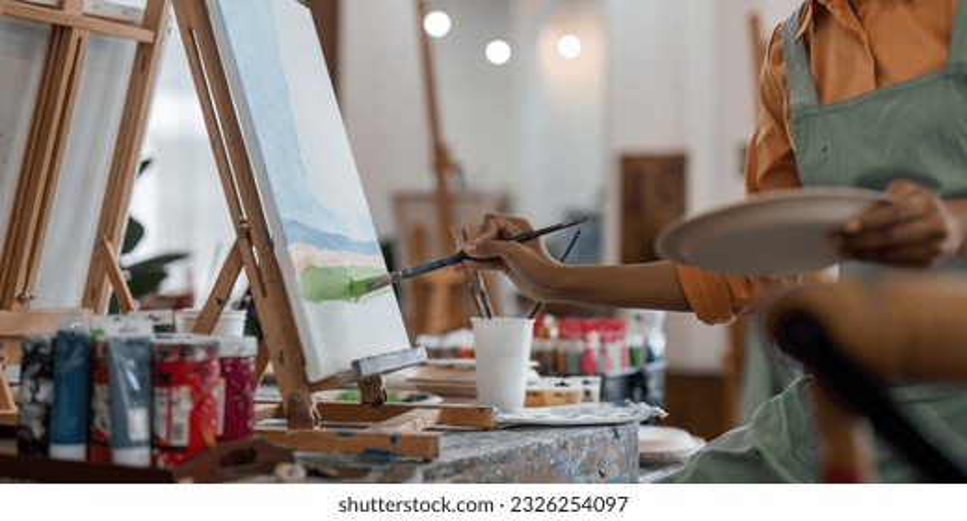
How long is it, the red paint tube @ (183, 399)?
0.11 m.
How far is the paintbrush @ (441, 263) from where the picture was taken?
Its depth is about 1.94 m.
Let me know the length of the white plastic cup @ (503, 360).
Around 0.09 m, longest side.
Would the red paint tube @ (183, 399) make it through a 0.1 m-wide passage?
Yes
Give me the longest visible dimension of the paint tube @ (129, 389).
close to 0.12 m
